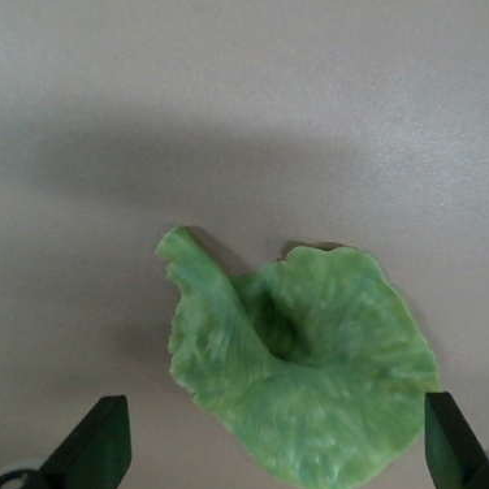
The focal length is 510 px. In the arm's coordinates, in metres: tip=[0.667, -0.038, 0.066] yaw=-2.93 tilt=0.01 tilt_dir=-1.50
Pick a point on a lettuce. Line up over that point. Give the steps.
Lettuce: at (302, 372)
Going straight down, the gripper lands at: (285, 338)
Offset right in the picture ≈ 0.008 m
Offset up in the picture ≈ -0.016 m
Picture right, in the arm's axes = (cos(yaw), sin(yaw)) = (cos(-2.93), sin(-2.93)) = (-0.978, -0.210)
Picture up, in the arm's axes = (-sin(yaw), cos(yaw)) = (0.210, -0.978)
Move = offset right * picture right + offset up * picture up = 0.008 * (-0.978, -0.210) + (-0.016) * (0.210, -0.978) = (-0.011, 0.014) m
New position = tip + move = (0.667, -0.038) + (-0.011, 0.014) = (0.656, -0.024) m
Distance to move = sqrt((-0.011)^2 + 0.014^2) = 0.018 m
Already lined up (within 0.02 m)? 0.018 < 0.02, so yes
